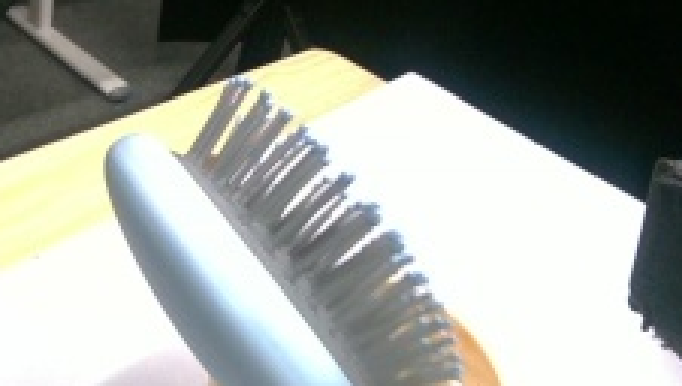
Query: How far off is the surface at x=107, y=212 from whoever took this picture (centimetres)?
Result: 38.8
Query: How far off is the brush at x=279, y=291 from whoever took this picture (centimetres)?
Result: 9.7
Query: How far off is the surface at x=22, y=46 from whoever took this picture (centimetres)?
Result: 162.4
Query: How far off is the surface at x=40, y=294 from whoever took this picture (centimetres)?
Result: 30.8
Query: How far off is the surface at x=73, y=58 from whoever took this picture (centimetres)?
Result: 160.0
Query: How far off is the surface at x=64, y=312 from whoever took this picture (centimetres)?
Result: 30.4
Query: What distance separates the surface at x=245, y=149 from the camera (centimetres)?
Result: 10.6
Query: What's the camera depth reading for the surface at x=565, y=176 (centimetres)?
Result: 54.6
